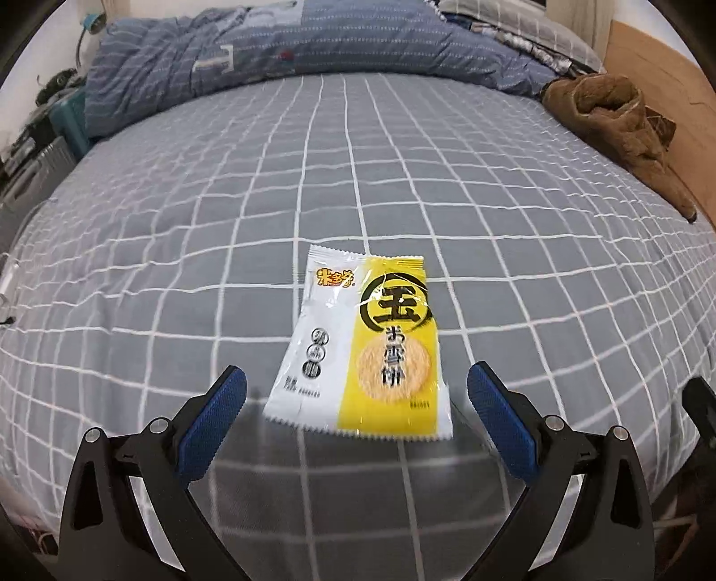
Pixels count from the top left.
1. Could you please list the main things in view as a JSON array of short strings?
["yellow and white snack packet", "grey sheet with white grid lines", "blue patterned bedding", "brown fabric item", "two gripper fingers with blue pads"]
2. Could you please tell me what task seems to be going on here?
The gripper seems to be moving in to pick up the snack packet.
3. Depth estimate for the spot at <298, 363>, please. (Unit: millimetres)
about 141 millimeters
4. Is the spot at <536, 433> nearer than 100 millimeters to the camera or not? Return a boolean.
true
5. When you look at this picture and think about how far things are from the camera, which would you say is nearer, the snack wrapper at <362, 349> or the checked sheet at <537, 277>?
the snack wrapper
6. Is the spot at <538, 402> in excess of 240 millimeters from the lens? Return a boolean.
false
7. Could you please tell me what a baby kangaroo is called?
A baby kangaroo is called a joey.
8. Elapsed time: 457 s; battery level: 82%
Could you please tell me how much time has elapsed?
The elapsed time is 457 seconds.
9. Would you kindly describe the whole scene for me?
A yellow and white snack packet lies on a bed covered with a grey sheet patterned with white grid lines. Blue patterned bedding is at the far end, and a brown fabric item rests on the right side. Two dark gripper fingers with blue pads reach in from the bottom of the view.
